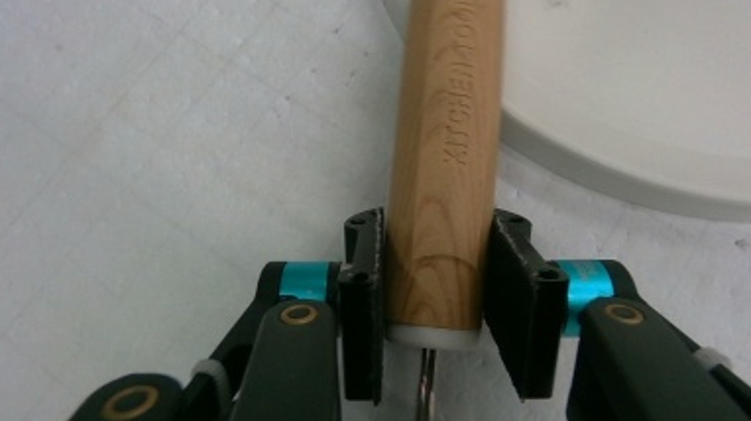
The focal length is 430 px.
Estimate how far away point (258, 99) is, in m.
0.124
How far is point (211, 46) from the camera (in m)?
0.130
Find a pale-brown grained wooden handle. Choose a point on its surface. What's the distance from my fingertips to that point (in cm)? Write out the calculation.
Where the fingertips would meet: at (422, 254), depth ~ 11.2 cm
Pale-brown grained wooden handle: at (439, 215), depth ~ 8.3 cm
Forward = object depth - fingertip depth = 8.3 - 11.2 = -2.9 cm
Right of the fingertips ~ 0.1 cm
Down from the fingertips ~ -0.9 cm
Total distance = sqrt(forward**2 + right**2 + down**2) = sqrt((-2.9)**2 + 0.1**2 + (-0.9)**2) = 3.0 cm
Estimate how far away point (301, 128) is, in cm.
12.2
